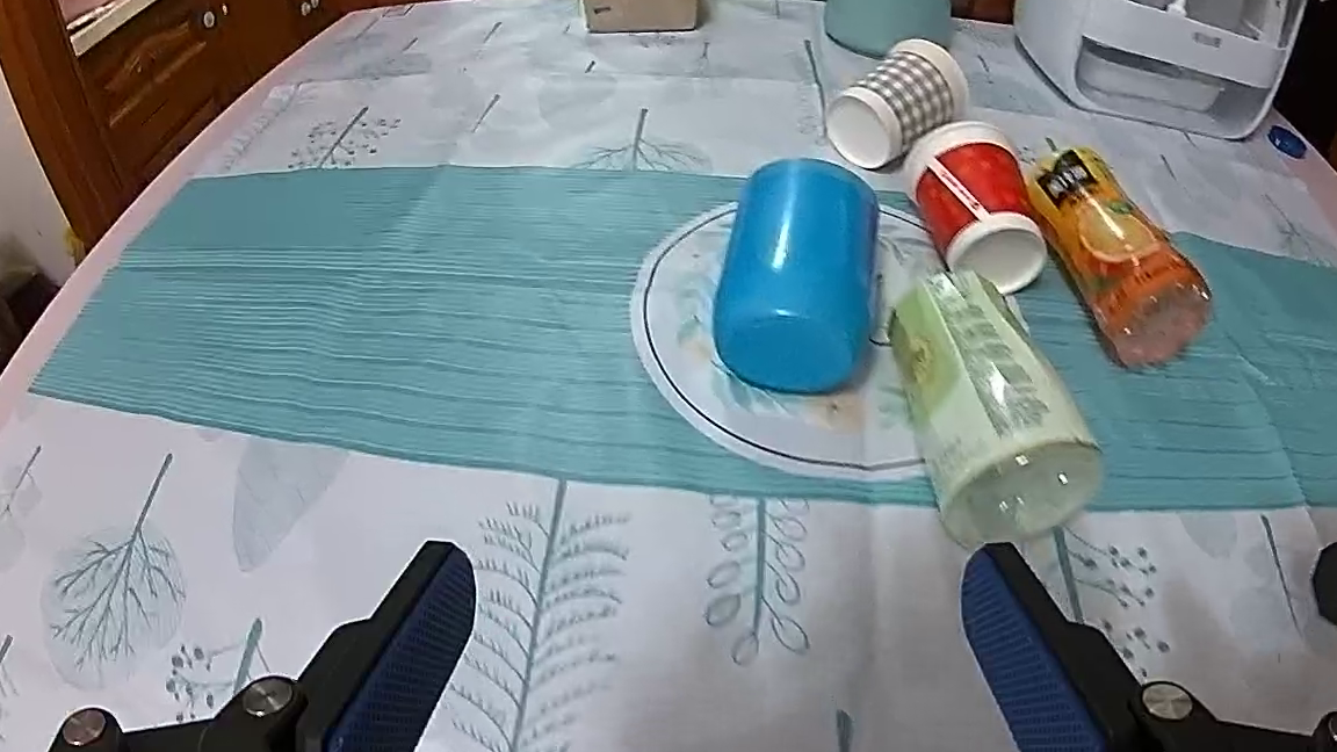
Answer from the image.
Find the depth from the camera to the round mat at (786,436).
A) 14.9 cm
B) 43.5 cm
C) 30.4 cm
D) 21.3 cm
C
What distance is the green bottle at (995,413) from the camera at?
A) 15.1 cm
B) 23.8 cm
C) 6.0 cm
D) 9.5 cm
B
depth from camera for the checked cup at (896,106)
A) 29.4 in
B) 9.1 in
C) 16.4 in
C
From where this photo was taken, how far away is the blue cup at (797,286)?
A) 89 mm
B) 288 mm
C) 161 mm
B
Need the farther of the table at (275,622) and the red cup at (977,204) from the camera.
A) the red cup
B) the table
A
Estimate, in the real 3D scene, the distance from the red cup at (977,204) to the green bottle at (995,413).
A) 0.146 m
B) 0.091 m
A
